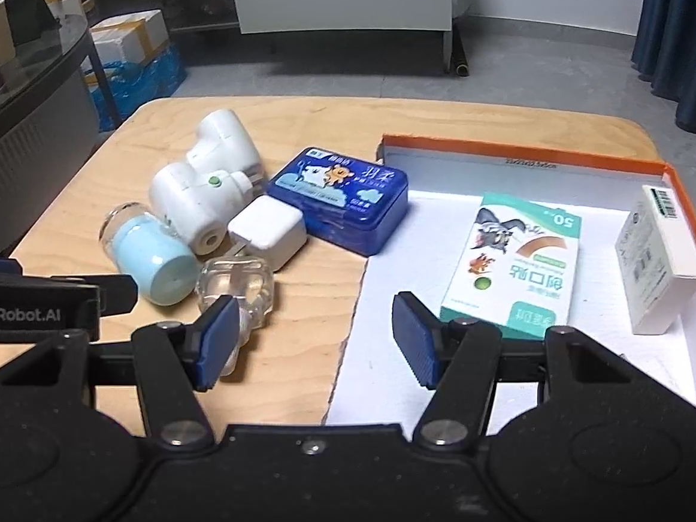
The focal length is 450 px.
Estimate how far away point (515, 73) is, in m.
1.25
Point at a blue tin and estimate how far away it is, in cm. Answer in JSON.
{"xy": [352, 201], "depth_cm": 28.6}
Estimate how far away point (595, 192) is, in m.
0.28
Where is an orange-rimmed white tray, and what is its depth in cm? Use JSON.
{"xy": [438, 188], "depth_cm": 32.2}
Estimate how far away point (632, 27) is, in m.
1.27
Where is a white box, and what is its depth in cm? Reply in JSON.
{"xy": [662, 266], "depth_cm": 19.1}
